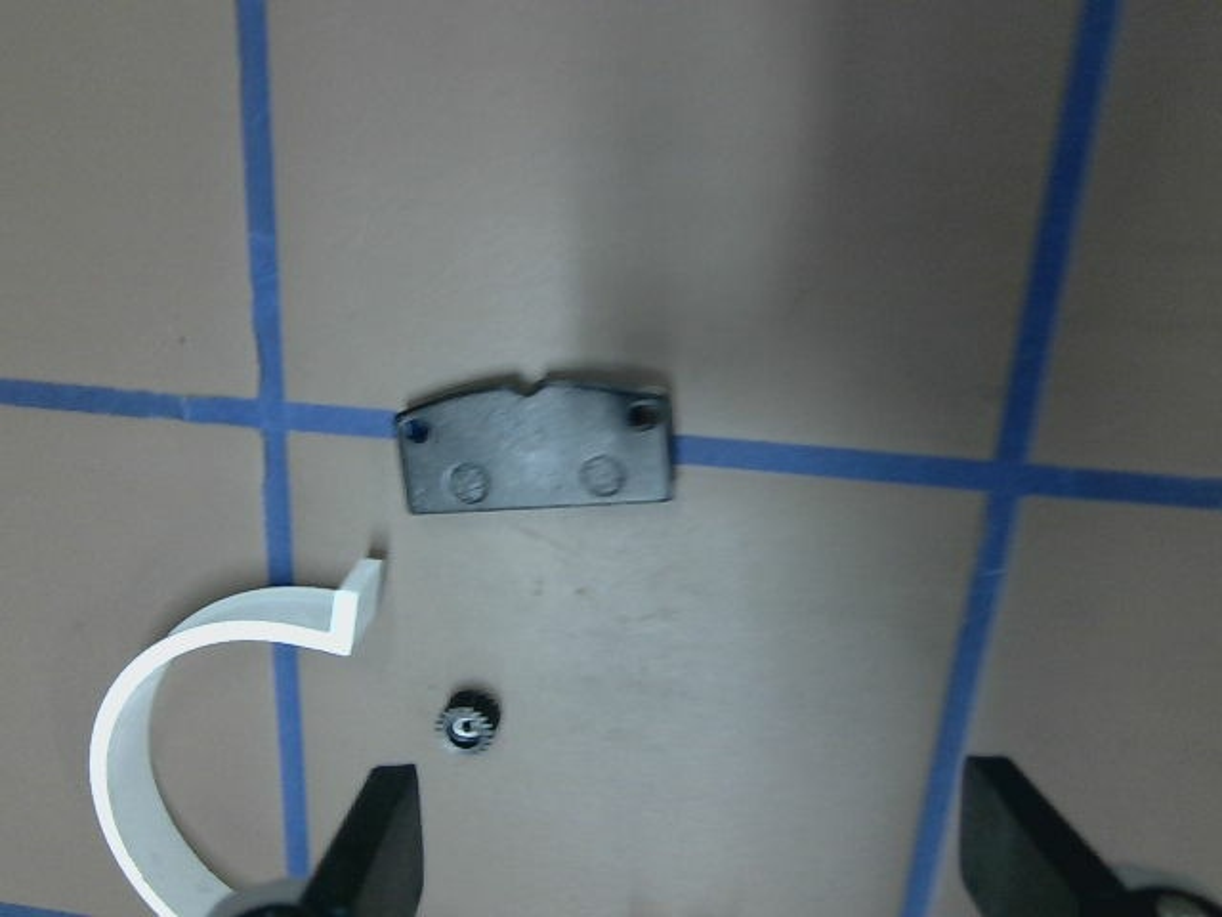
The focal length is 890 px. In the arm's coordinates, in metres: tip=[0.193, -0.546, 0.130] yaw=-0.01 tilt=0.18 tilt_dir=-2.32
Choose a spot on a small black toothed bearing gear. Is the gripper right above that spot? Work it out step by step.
Small black toothed bearing gear: pixel (468, 721)
Going straight down, the gripper lands at: (707, 531)
Offset right in the image: about -0.086 m
Offset up in the image: about -0.074 m
Image right, in the arm's axes = (cos(yaw), sin(yaw)) = (cos(-0.01), sin(-0.01)) = (1.000, -0.010)
Image up, in the arm's axes = (-sin(yaw), cos(yaw)) = (0.010, 1.000)
Move = offset right * image right + offset up * image up = -0.086 * (1.000, -0.010) + (-0.074) * (0.010, 1.000) = (-0.087, -0.073) m
Target = tip + move = (0.193, -0.546) + (-0.087, -0.073) = (0.106, -0.619) m
Length of the move = sqrt((-0.087)^2 + (-0.073)^2) = 0.114 m
Lined up (within 0.02 m)? 0.114 >= 0.02, so no
